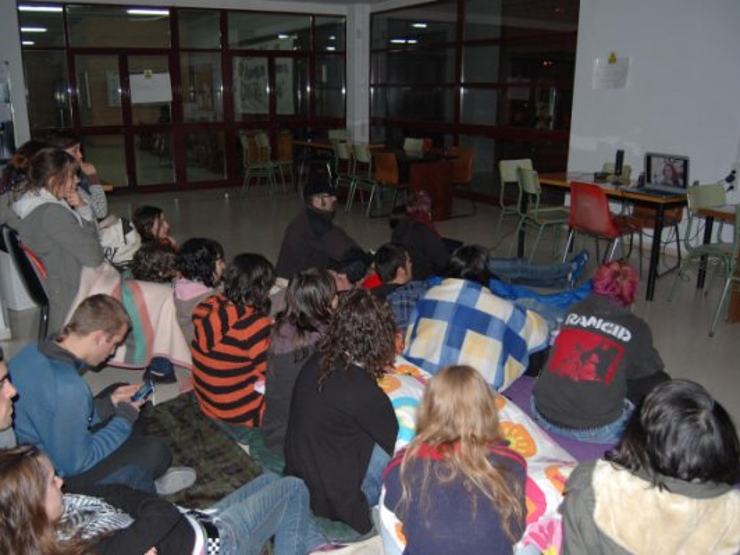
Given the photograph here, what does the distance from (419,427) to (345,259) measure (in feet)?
8.52

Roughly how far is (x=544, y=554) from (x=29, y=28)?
34.1 feet

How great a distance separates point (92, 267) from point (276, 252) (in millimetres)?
3321

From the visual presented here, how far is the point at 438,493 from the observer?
1.56 m

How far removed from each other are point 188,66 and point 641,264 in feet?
26.3

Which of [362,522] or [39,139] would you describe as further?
[39,139]

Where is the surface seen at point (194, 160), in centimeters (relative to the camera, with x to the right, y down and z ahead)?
(-309, -205, 1119)

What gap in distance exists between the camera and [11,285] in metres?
4.85

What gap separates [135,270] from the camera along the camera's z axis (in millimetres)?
3575

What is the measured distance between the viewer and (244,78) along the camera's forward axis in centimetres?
1120

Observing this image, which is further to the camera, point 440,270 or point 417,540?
point 440,270

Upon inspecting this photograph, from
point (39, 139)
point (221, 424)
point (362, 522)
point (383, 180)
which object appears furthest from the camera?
point (383, 180)

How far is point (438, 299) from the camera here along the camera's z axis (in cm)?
293

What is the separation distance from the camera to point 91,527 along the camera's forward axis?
1.55 m

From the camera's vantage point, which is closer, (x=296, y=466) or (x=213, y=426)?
(x=296, y=466)

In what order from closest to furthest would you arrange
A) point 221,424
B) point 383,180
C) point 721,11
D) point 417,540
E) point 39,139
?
1. point 417,540
2. point 221,424
3. point 39,139
4. point 721,11
5. point 383,180

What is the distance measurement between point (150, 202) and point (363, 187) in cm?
359

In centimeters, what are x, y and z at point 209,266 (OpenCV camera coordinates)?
(-82, -6, 323)

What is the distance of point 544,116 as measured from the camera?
842 cm

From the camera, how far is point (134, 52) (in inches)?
400

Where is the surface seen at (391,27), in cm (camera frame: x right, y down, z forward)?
(37, -438, 1120)

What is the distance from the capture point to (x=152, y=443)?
2.46m

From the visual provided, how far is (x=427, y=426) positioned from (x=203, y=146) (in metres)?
10.4
